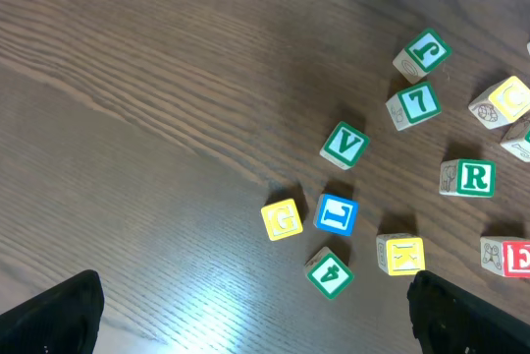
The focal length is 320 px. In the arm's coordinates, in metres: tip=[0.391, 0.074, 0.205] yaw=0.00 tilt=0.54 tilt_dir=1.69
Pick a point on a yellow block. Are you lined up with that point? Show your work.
Yellow block: at (280, 212)
Going straight down, the gripper lands at: (265, 232)
Gap right in the image ≈ 0.013 m
Gap up in the image ≈ 0.017 m
Image right, in the arm's axes = (cos(yaw), sin(yaw)) = (cos(0.00), sin(0.00)) = (1.000, 0.000)
Image up, in the arm's axes = (-sin(yaw), cos(yaw)) = (0.000, 1.000)
Move = gap right * image right + gap up * image up = 0.013 * (1.000, 0.000) + 0.017 * (0.000, 1.000) = (0.013, 0.017) m
Goal = tip + move = (0.391, 0.074) + (0.013, 0.017) = (0.404, 0.091) m
Distance to move = sqrt(0.013^2 + 0.017^2) = 0.021 m
Lined up (within 0.02 m)? 0.021 >= 0.02, so no
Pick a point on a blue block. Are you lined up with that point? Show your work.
Blue block: at (336, 212)
Going straight down, the gripper lands at: (265, 232)
Gap right in the image ≈ 0.060 m
Gap up in the image ≈ 0.017 m
Image right, in the arm's axes = (cos(yaw), sin(yaw)) = (cos(0.00), sin(0.00)) = (1.000, 0.000)
Image up, in the arm's axes = (-sin(yaw), cos(yaw)) = (0.000, 1.000)
Move = gap right * image right + gap up * image up = 0.060 * (1.000, 0.000) + 0.017 * (0.000, 1.000) = (0.060, 0.017) m
Goal = tip + move = (0.391, 0.074) + (0.060, 0.017) = (0.451, 0.091) m
Distance to move = sqrt(0.060^2 + 0.017^2) = 0.062 m
Lined up (within 0.02 m)? 0.062 >= 0.02, so no
